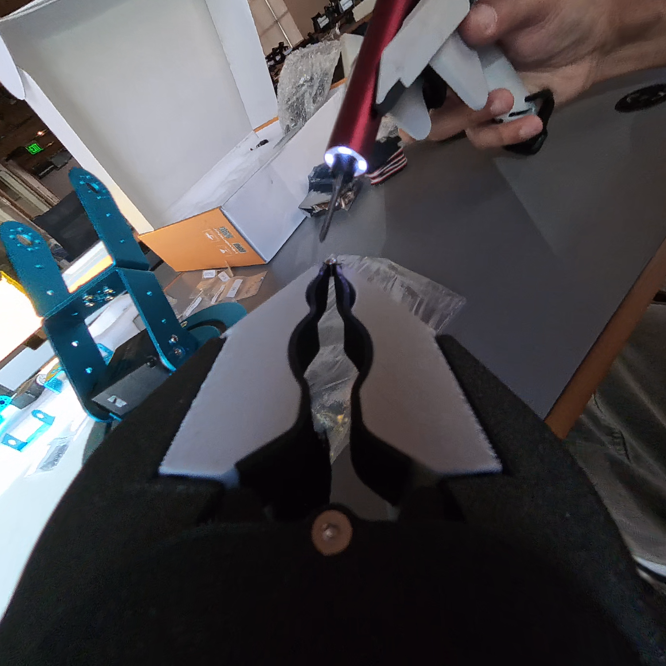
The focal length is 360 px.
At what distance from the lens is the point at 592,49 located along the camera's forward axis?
0.216m

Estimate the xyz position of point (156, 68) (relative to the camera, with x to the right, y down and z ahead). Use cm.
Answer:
(-26.3, -39.9, 50.1)

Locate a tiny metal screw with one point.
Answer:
[329,261]

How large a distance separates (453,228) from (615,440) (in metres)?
0.257

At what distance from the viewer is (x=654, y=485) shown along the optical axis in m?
0.332

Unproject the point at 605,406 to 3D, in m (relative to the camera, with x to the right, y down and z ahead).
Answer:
(0.251, 0.065, 0.332)

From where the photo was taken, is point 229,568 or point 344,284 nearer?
point 229,568

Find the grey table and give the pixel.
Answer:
(533, 244)

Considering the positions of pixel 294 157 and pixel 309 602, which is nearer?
pixel 309 602

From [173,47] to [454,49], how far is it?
1.809 ft

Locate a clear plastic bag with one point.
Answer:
(400, 291)

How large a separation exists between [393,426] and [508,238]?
217 mm

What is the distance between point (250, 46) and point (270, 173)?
1.044 feet

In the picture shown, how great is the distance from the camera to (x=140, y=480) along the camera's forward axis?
0.065 meters

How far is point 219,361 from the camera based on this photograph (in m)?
0.088

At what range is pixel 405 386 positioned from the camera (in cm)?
8.2

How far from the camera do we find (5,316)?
1.255 metres

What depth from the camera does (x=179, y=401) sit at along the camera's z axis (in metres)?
0.079

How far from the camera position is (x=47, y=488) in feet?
1.224
